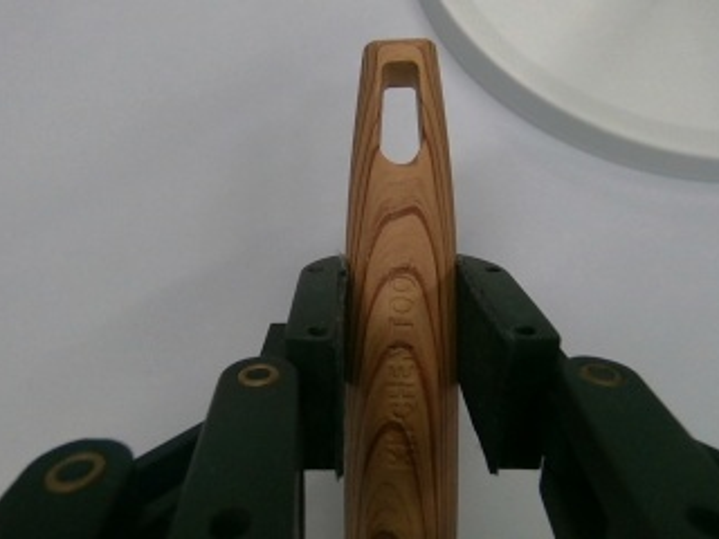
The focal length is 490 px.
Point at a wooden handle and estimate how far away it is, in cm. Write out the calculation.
Pixel: (403, 376)
Opposite edges: (351, 289), (452, 289)
Span in the image = 452 − 351 = 101 px
Actual span ≈ 2.0 cm
Depth = focal length × actual span / span in the image = 490 × 2.0 / 101 = 9.7 cm
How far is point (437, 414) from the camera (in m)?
0.089
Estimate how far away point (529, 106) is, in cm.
16.5
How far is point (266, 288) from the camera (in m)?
0.148
